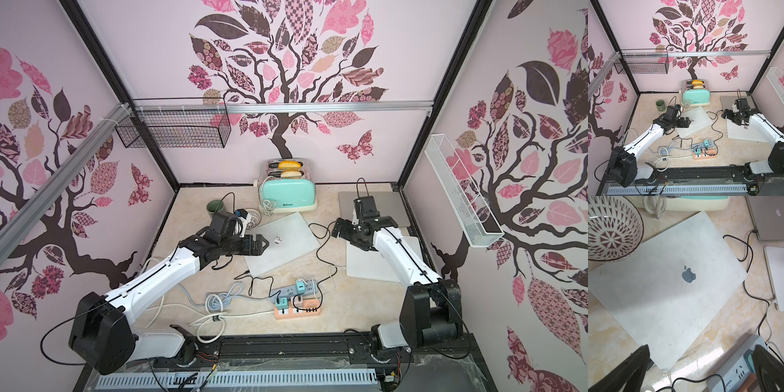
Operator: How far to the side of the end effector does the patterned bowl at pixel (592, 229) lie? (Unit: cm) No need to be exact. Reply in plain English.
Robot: 18 centimeters to the left.
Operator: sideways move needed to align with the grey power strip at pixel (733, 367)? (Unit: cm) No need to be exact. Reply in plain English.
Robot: Maybe 7 centimeters to the right.
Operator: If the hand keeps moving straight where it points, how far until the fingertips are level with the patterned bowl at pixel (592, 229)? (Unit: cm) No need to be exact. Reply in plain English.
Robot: Looks like 14 centimeters.
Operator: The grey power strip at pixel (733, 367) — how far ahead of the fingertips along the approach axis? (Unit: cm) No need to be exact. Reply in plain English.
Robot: Estimated 8 centimeters.
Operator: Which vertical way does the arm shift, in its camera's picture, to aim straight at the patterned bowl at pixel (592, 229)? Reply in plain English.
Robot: That's a move up.
